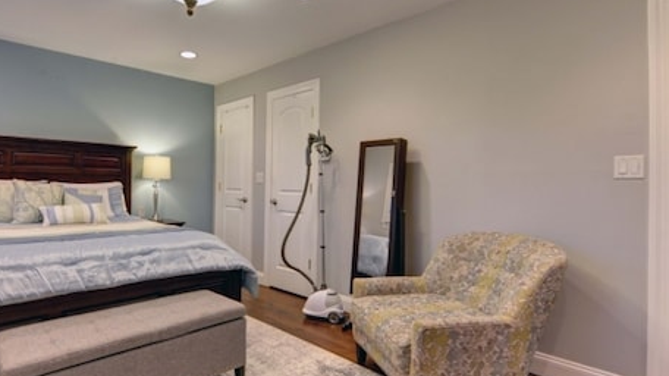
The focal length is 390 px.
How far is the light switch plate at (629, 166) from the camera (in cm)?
204.3
